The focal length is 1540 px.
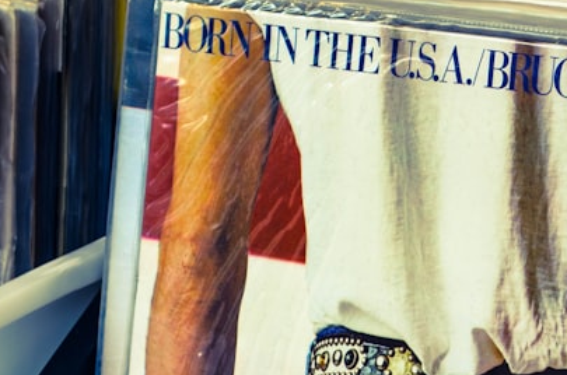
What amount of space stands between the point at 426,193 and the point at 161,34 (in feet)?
0.51

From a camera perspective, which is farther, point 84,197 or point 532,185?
point 84,197

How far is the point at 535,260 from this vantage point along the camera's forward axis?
695 mm

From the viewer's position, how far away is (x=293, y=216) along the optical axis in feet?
2.45

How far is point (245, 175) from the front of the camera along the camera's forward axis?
0.75 m

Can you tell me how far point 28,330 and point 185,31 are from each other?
0.18 m

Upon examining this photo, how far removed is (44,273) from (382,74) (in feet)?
0.69

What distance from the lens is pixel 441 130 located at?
0.70 meters

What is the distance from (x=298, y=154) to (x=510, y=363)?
142 millimetres

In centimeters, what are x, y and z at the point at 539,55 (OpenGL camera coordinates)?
(11, 6, -68)

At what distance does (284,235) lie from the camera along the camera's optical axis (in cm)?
75

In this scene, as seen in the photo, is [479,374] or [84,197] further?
[84,197]

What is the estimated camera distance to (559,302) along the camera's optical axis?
693mm

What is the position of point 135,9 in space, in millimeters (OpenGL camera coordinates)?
(-73, 88, -773)

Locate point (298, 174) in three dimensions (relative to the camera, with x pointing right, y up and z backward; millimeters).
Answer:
(7, 6, -742)

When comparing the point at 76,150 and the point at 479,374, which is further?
the point at 76,150

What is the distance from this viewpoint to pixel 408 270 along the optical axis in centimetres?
72

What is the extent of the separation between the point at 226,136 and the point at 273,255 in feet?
0.20

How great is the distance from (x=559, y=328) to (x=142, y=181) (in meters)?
0.23

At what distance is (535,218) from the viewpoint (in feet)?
2.27

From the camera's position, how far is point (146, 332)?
78 centimetres
